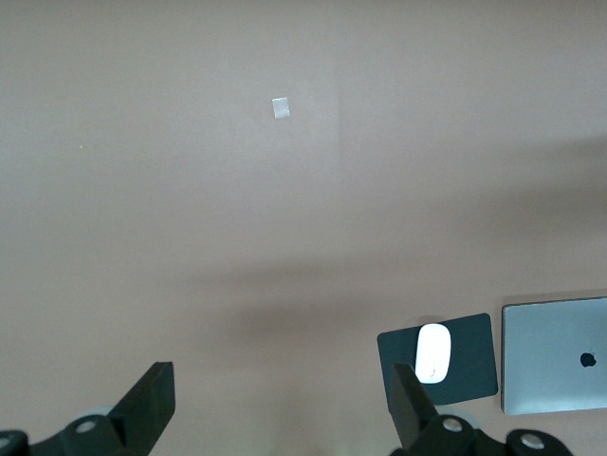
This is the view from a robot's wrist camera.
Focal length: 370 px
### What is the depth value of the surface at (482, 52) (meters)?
Maybe 0.587 m.

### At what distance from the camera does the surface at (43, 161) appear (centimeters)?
That's 59.3 cm.

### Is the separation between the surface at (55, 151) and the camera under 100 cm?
Yes

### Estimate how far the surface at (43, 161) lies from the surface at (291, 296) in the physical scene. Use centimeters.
Best guess: 46.5 cm.

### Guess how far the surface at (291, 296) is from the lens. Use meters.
Close to 0.638 m.

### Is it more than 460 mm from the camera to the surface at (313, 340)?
Yes

